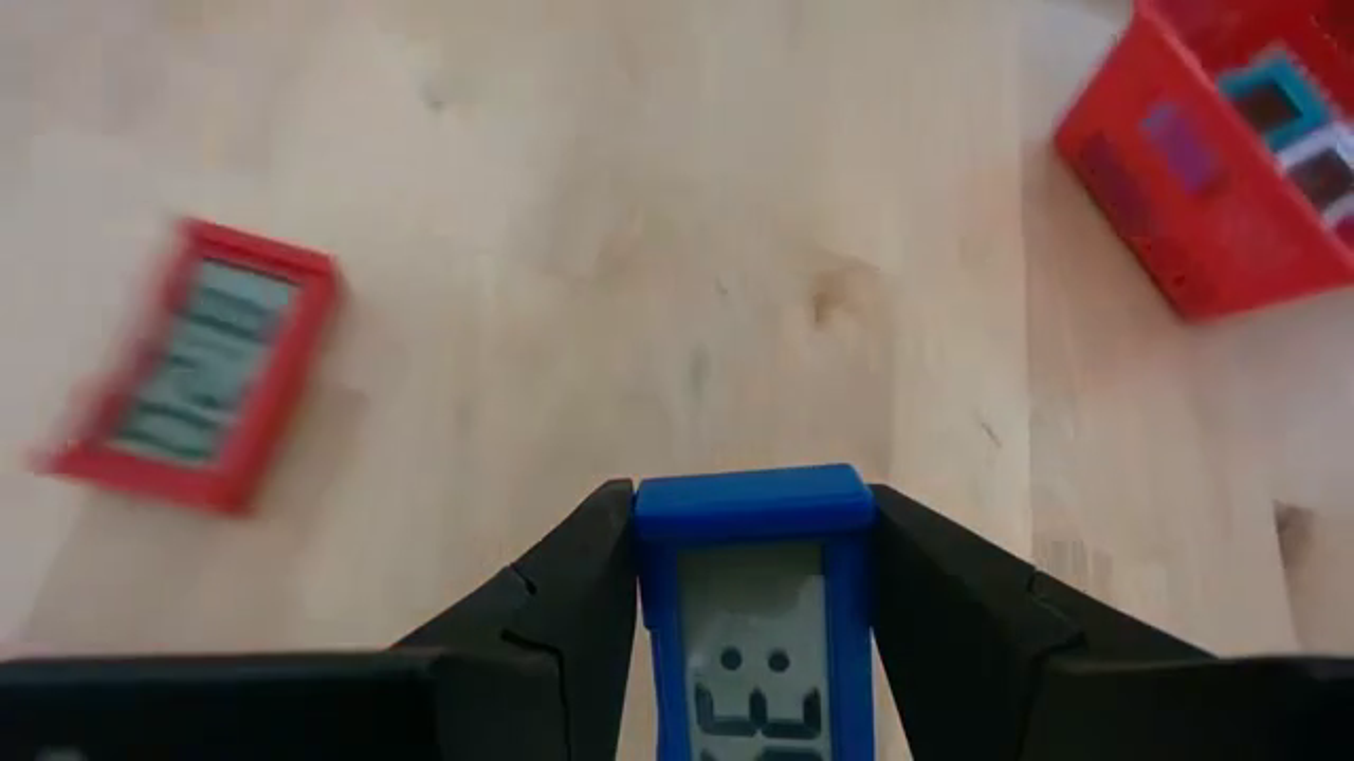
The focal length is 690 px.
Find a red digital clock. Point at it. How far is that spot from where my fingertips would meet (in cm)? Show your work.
Where the fingertips would meet: pixel (746, 507), depth ≈ 11.0 cm
Red digital clock: pixel (202, 362), depth ≈ 14.6 cm
Ahead = object depth - fingertip depth = 14.6 - 11.0 = 3.6 cm
Right of the fingertips ≈ -11.3 cm
Down from the fingertips ≈ -2.5 cm
Straight-line distance = √(ahead² + right² + down²) = √(3.6² + (-11.3)² + (-2.5)²) = 12.1 cm
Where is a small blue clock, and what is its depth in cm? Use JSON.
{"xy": [752, 614], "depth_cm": 9.2}
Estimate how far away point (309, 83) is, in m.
0.188
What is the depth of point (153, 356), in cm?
14.4
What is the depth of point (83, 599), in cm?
13.7
